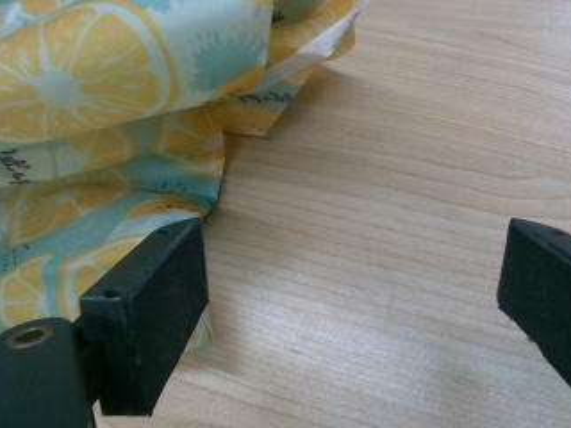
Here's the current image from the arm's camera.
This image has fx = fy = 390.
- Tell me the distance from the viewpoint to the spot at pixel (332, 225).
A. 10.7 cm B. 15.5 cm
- B
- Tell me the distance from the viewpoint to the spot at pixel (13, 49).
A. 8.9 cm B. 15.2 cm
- A
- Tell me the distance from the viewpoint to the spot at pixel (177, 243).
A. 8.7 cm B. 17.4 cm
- A
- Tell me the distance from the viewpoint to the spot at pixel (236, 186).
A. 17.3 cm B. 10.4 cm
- A
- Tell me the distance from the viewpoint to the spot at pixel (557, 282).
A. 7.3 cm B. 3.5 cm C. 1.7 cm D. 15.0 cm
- A
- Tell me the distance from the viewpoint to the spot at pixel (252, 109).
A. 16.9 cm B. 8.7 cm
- A
